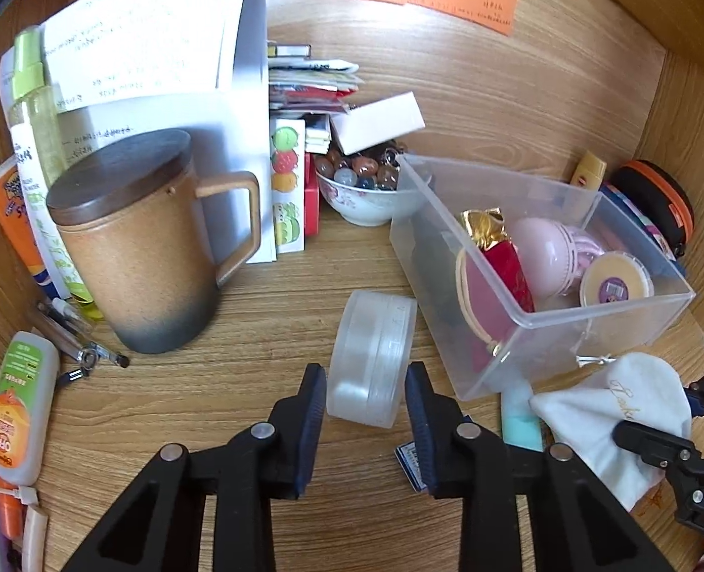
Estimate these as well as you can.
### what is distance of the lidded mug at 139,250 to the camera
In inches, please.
Somewhere near 4.7in.

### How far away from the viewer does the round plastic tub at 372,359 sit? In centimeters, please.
The round plastic tub at 372,359 sits about 11.1cm away.

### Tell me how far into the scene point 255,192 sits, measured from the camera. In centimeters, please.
Approximately 16.0cm.

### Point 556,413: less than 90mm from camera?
No.

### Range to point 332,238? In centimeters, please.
Around 26.7cm.

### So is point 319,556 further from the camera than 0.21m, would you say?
No.

